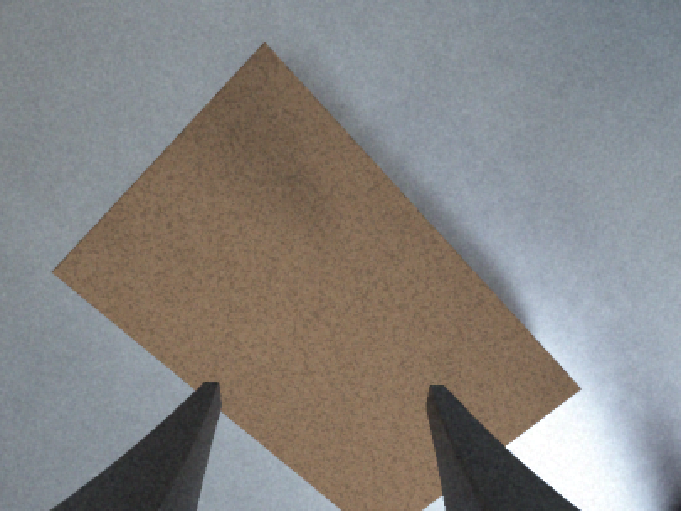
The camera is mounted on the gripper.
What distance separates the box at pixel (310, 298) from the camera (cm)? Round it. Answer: 19cm
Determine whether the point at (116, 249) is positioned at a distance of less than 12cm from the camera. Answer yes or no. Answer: No
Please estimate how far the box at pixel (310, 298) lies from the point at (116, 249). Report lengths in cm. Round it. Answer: 8cm
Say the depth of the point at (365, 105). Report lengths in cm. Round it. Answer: 21cm
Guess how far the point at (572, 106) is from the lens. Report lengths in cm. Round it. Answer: 21cm
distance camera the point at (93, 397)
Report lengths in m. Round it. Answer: 0.24m
